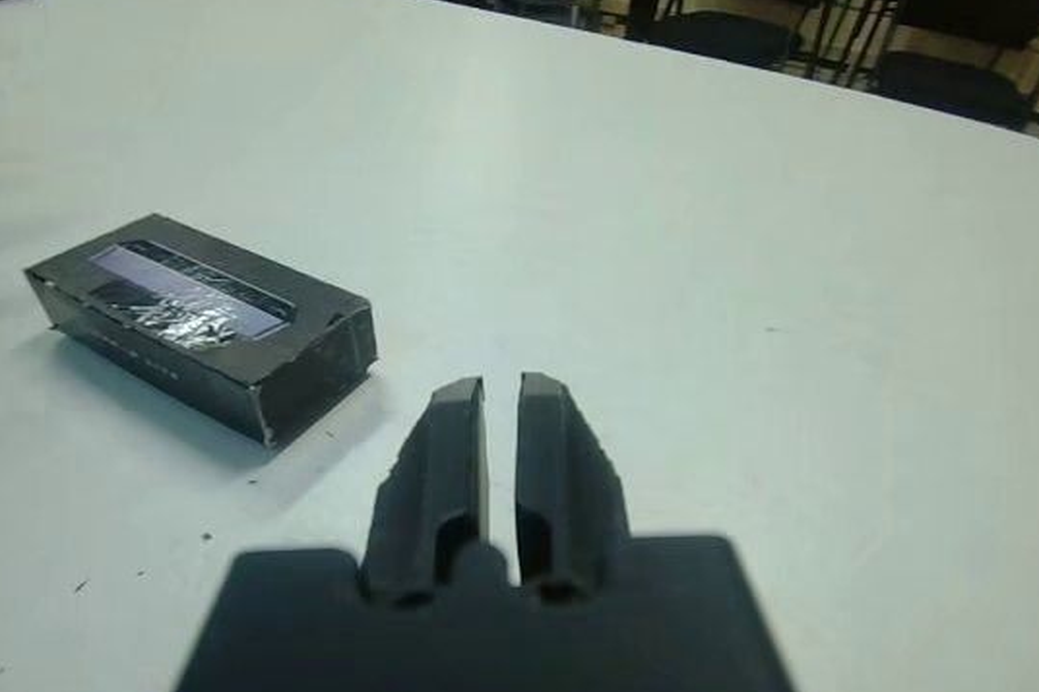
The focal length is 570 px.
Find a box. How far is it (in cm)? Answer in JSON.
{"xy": [235, 332], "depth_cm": 18.2}
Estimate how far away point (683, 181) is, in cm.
34.7
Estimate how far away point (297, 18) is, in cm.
55.9
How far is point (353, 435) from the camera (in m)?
0.190
